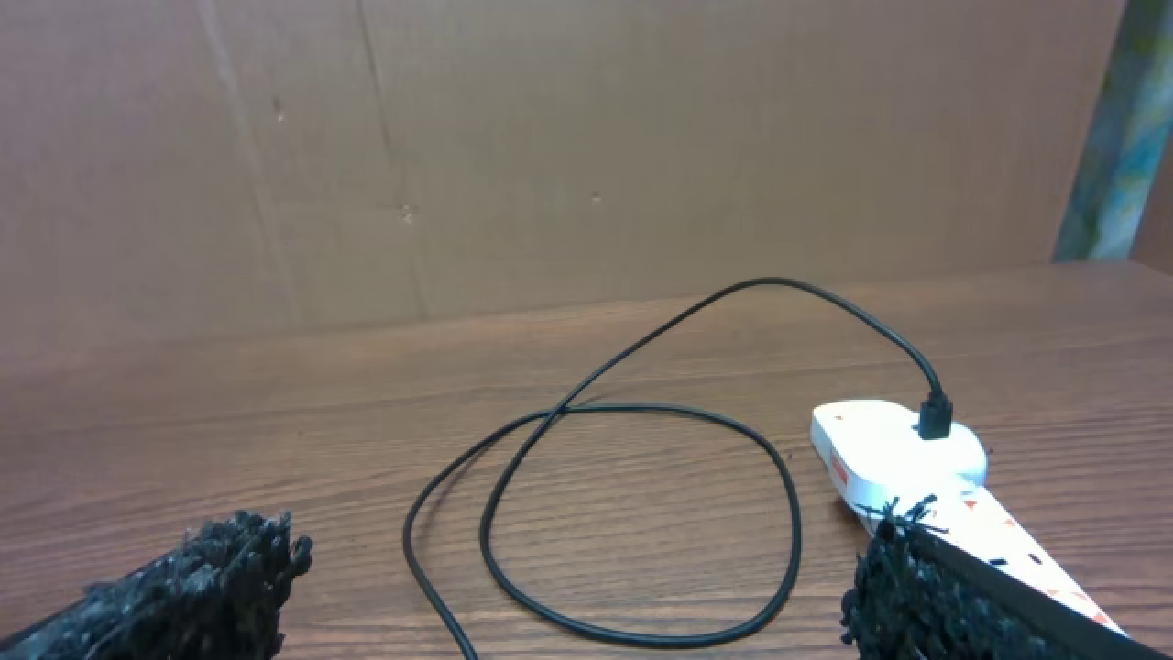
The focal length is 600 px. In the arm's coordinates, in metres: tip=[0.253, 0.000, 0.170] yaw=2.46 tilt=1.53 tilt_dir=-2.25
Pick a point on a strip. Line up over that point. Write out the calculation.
Strip: at (917, 466)
Going straight down, the gripper lands: below the image
Error right in the image ≈ 0.152 m
Error up in the image ≈ 0.160 m
Image right, in the arm's axes = (cos(yaw), sin(yaw)) = (cos(2.46), sin(2.46)) = (-0.777, 0.630)
Image up, in the arm's axes = (-sin(yaw), cos(yaw)) = (-0.630, -0.777)
Move = error right * image right + error up * image up = 0.152 * (-0.777, 0.630) + 0.160 * (-0.630, -0.777) = (-0.219, -0.029) m
Goal = tip + move = (0.253, 0.000) + (-0.219, -0.029) = (0.034, -0.029) m
Length of the move = sqrt((-0.219)^2 + (-0.029)^2) = 0.221 m
Lined up before moving (within 0.02 m)? 0.221 >= 0.02, so no
